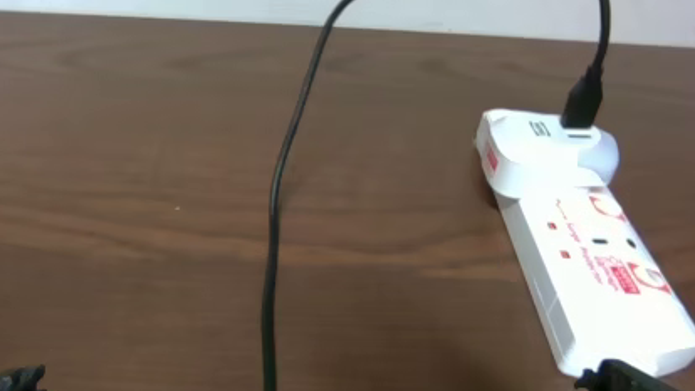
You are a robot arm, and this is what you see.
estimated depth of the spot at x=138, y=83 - 45.0 centimeters
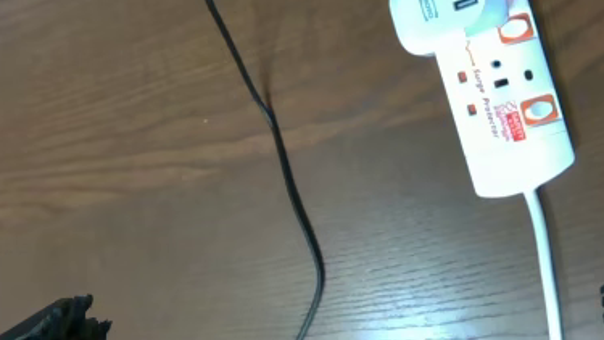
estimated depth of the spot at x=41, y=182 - 52.7 centimeters
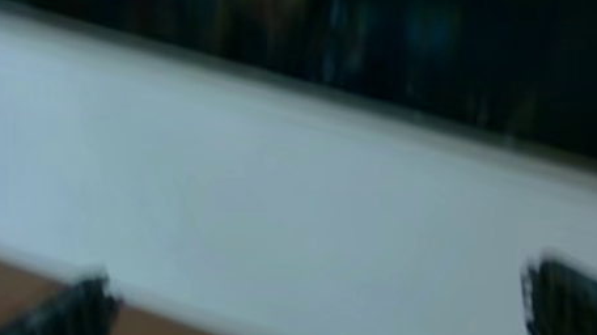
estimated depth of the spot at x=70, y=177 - 67.0 centimeters
